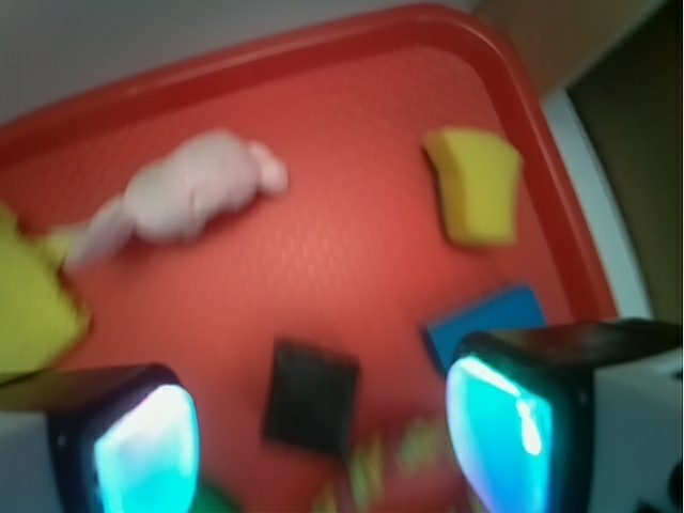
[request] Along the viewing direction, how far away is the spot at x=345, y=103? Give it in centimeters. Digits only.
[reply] 20.4
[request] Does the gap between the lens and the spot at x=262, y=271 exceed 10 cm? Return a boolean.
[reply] true
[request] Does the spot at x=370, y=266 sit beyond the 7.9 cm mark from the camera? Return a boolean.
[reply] true
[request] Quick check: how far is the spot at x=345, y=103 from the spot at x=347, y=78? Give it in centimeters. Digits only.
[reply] 1.6
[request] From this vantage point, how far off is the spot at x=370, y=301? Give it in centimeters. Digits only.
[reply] 19.3
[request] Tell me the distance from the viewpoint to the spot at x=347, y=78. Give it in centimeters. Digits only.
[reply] 20.6
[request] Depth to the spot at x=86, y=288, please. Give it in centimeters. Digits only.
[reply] 18.6
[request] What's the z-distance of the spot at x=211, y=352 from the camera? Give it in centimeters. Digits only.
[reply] 18.7
